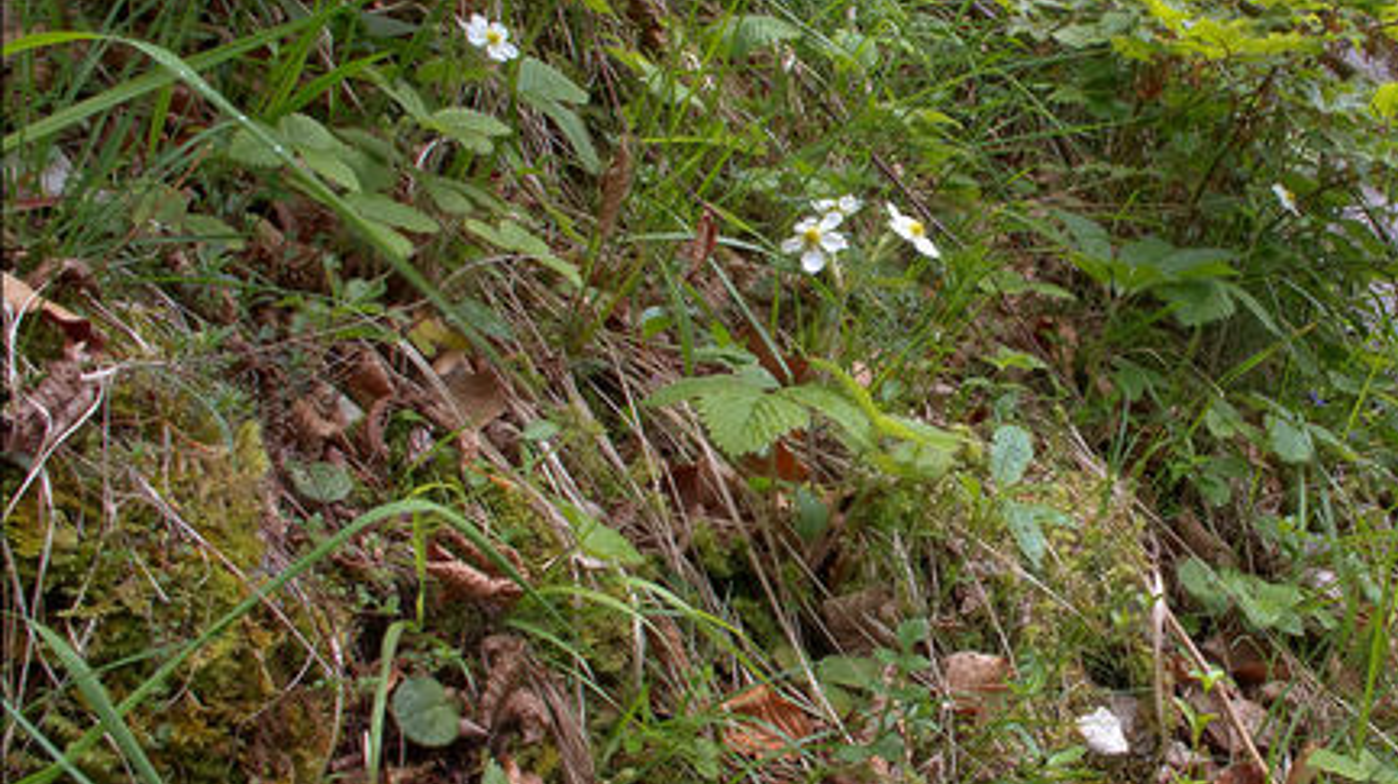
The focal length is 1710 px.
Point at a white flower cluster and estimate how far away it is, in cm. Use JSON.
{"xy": [834, 240], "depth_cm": 92.8}
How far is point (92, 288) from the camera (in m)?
0.729
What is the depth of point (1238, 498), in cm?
114.8
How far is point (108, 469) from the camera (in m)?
0.687
